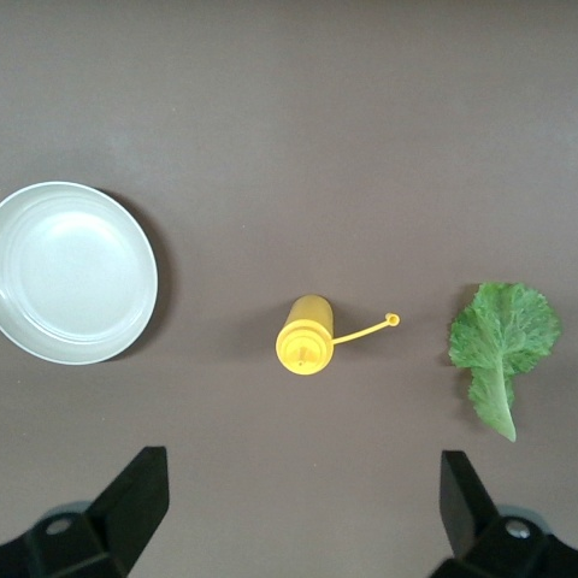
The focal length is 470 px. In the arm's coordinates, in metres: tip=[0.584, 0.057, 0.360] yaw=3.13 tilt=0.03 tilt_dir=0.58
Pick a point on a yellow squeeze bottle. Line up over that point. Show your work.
Yellow squeeze bottle: pixel (305, 340)
Where the gripper would land: (334, 301)
Offset right in the image: about -0.020 m
Offset up in the image: about -0.008 m
Image right, in the arm's axes = (cos(yaw), sin(yaw)) = (cos(3.13), sin(3.13)) = (-1.000, 0.012)
Image up, in the arm's axes = (-sin(yaw), cos(yaw)) = (-0.012, -1.000)
Move = offset right * image right + offset up * image up = -0.020 * (-1.000, 0.012) + (-0.008) * (-0.012, -1.000) = (0.020, 0.008) m
New position = tip + move = (0.584, 0.057) + (0.020, 0.008) = (0.604, 0.065) m
Length of the move = sqrt(0.020^2 + 0.008^2) = 0.022 m
Already lined up (within 0.02 m)? 0.022 >= 0.02, so no
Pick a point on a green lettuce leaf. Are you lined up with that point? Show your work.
Green lettuce leaf: pixel (508, 328)
Where the gripper would land: (334, 301)
Offset right in the image: about 0.189 m
Offset up in the image: about -0.028 m
Image right, in the arm's axes = (cos(yaw), sin(yaw)) = (cos(3.13), sin(3.13)) = (-1.000, 0.012)
Image up, in the arm's axes = (-sin(yaw), cos(yaw)) = (-0.012, -1.000)
Move = offset right * image right + offset up * image up = 0.189 * (-1.000, 0.012) + (-0.028) * (-0.012, -1.000) = (-0.189, 0.030) m
New position = tip + move = (0.584, 0.057) + (-0.189, 0.030) = (0.395, 0.087) m
Length of the move = sqrt((-0.189)^2 + 0.030^2) = 0.191 m
Lined up (within 0.02 m)? 0.191 >= 0.02, so no
